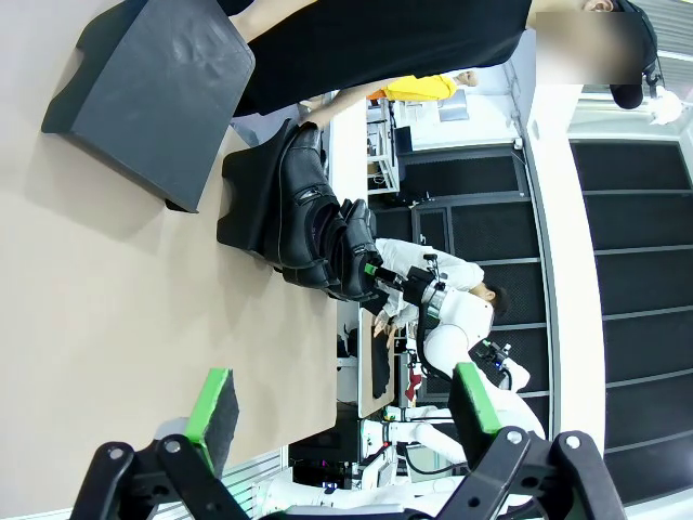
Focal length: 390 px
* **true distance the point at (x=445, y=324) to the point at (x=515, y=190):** 491.0 cm
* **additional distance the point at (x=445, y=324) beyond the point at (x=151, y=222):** 43.2 cm
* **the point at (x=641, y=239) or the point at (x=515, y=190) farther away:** The point at (x=515, y=190)
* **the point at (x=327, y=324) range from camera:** 114.7 cm
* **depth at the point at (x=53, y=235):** 31.0 cm
